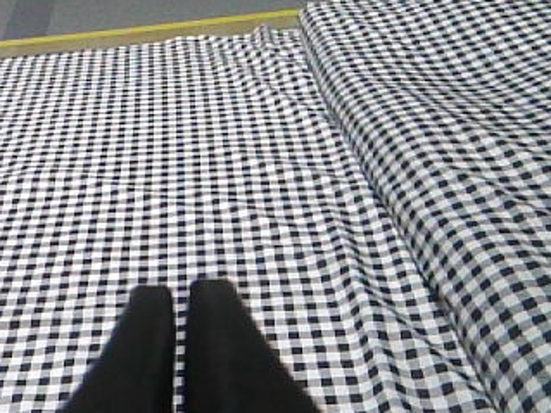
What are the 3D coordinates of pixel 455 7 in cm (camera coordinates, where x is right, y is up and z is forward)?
(26.4, 29.4, 128.6)

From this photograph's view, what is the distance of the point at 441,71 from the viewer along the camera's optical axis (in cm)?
112.9

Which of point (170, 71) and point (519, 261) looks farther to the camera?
point (170, 71)

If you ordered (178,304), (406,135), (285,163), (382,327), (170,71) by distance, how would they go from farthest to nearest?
(170,71), (285,163), (406,135), (382,327), (178,304)

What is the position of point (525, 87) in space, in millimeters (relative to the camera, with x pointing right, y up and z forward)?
(297, 144, 1060)

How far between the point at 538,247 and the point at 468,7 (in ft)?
1.986

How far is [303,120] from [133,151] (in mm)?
234

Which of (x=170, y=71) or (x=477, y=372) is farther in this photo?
(x=170, y=71)

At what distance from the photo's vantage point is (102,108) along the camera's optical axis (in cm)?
125.2

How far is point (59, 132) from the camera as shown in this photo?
119.1 centimetres

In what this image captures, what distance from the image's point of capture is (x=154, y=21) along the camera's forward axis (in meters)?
2.995

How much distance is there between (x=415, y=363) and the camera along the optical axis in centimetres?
75.8

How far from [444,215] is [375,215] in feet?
0.402

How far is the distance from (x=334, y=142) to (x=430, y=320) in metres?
0.357

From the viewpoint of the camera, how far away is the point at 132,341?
10.0 centimetres

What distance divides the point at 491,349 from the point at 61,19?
2678mm

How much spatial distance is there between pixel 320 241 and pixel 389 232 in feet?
0.240

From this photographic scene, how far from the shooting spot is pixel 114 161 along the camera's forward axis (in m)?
1.101

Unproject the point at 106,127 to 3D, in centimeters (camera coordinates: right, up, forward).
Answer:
(-23.9, 11.1, 119.2)

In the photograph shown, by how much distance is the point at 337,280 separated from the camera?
862 mm

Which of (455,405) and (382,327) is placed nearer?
(455,405)

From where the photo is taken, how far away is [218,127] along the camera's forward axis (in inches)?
45.89

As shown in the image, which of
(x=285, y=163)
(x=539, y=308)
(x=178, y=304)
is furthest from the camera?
(x=285, y=163)
